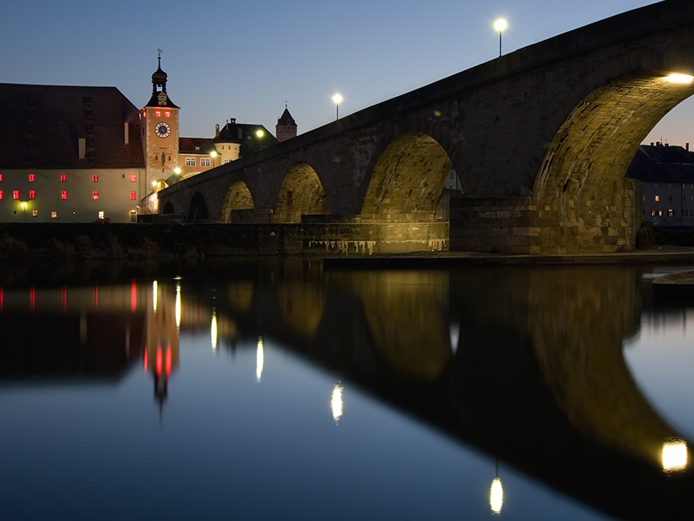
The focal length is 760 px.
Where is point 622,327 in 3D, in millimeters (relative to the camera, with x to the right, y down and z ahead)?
(2785, 675, 7717)

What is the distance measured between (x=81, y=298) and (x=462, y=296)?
220 inches

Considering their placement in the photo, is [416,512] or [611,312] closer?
[416,512]

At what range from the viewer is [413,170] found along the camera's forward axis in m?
28.3

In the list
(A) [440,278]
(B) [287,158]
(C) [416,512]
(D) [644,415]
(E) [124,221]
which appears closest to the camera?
(C) [416,512]

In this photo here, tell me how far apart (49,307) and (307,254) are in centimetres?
1484

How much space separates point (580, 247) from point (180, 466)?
1765 centimetres

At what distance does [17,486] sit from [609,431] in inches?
113

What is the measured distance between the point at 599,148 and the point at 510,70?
289 cm

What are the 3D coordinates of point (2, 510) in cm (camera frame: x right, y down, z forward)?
(-136, 99, 301)

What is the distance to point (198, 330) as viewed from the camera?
789cm

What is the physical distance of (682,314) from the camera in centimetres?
881

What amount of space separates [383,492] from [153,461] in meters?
1.14

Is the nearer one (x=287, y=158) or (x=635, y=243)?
(x=635, y=243)

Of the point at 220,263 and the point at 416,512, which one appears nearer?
the point at 416,512

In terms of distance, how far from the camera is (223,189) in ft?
164

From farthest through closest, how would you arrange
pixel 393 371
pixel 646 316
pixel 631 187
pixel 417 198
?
pixel 417 198
pixel 631 187
pixel 646 316
pixel 393 371

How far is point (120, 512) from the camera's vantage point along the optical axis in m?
2.98

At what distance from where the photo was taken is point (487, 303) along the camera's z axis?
9.98m

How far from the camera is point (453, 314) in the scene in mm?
8970

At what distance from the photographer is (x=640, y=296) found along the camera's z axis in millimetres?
10596

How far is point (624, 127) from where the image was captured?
60.1ft

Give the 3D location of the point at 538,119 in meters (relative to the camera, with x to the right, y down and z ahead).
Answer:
(4.50, -3.32, 17.95)
